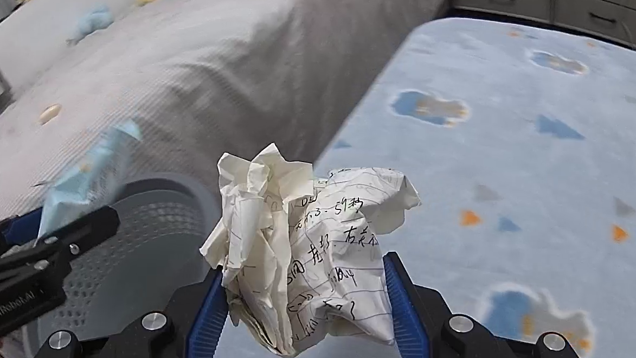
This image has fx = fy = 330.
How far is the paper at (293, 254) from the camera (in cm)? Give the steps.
Actual size ~ 5.8 cm
Opposite edges: (208, 237), (384, 272)
Size in the image = sqrt((384 - 208)**2 + (272 - 237)**2) = 179 px
Depth = focal length * actual size / size in the image = 330 * 5.8 / 179 = 10.7 cm
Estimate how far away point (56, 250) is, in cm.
12.0
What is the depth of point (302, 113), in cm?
67.4
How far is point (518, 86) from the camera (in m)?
0.314
